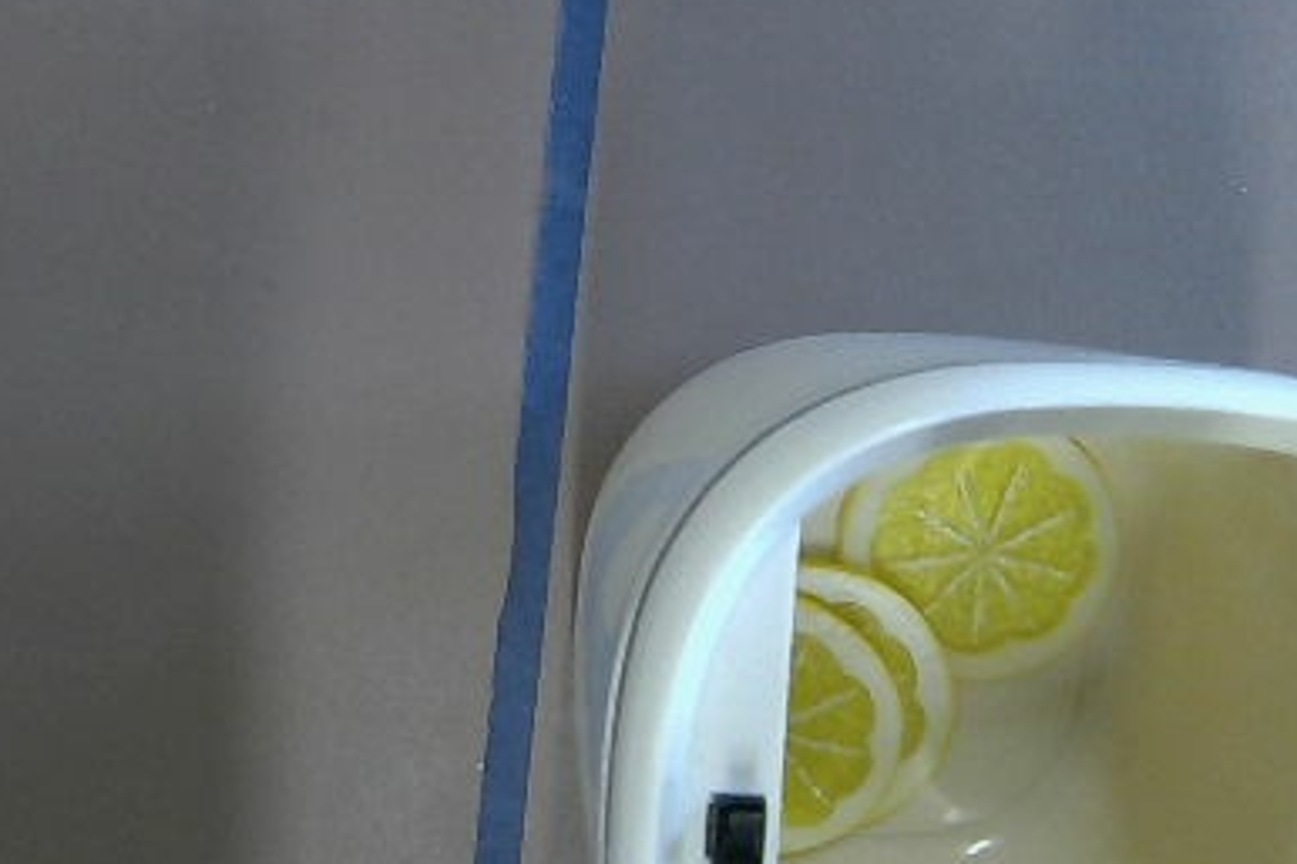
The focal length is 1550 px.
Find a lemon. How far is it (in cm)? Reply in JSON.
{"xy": [992, 532], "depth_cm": 33.5}
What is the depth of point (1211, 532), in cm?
30.4
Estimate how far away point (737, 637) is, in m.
0.211
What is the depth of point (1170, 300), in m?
0.336
